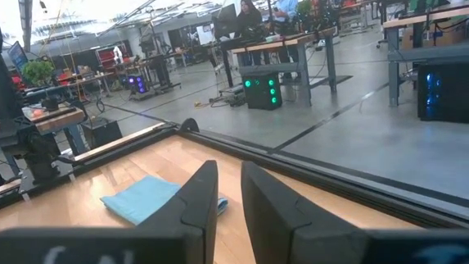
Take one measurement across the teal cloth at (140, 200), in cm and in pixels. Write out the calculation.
True size ≈ 11.6 cm
Edges: (115, 212), (175, 184)
Size in pixels = sqrt((175 - 115)^2 + (212 - 184)^2) = 66 px
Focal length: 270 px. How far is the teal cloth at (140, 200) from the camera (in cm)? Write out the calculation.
Distance from the camera = focal length * true size / size in pixels = 270 * 11.6 / 66 = 47.5 cm
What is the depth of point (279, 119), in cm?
315.8
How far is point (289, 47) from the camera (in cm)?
338.0
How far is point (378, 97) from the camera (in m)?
3.028
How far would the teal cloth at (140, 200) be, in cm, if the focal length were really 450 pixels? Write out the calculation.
Distance from the camera = focal length * true size / size in pixels = 450 * 11.6 / 66 = 79.1 cm
